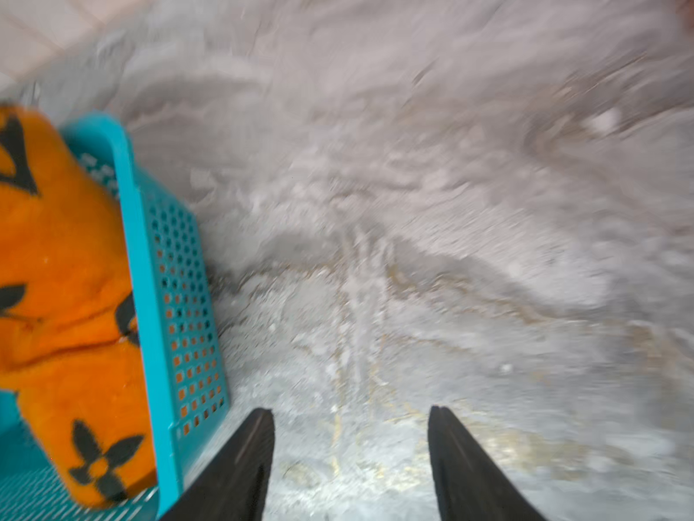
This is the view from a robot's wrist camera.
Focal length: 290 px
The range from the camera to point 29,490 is 26.9 centimetres.
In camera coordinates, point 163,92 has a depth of 33.5 centimetres.
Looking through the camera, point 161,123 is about 33.1 centimetres away.
